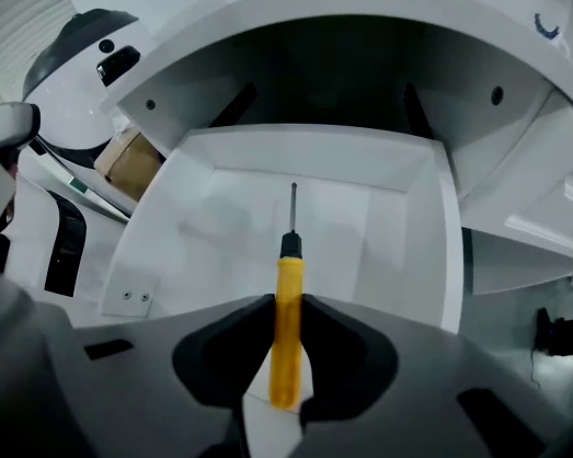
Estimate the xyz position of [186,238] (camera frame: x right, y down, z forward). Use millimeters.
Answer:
(-156, 17, 238)

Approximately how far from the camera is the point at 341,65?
11.91 inches

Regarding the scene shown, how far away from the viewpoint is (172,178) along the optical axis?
0.681ft

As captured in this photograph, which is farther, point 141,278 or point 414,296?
point 141,278

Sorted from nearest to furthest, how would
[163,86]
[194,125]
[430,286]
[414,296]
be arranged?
[430,286] < [414,296] < [163,86] < [194,125]

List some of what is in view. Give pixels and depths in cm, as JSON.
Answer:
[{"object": "open white drawer", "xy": [208, 229], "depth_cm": 23.5}, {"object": "screwdriver", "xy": [286, 316], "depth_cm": 10.4}]

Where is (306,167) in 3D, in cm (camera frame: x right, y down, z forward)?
(2.7, -8.3, 21.1)

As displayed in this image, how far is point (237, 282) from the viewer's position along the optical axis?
0.202m

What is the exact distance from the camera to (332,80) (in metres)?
0.350

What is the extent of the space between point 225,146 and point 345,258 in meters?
0.223

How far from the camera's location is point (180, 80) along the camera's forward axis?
175 mm

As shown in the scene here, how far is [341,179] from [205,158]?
0.729ft

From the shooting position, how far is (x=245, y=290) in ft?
0.644

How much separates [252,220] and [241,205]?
0.032m

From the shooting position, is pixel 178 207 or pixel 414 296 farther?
pixel 178 207

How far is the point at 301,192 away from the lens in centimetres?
22.3

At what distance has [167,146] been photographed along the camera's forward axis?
20.6 centimetres

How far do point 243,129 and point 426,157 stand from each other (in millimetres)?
213
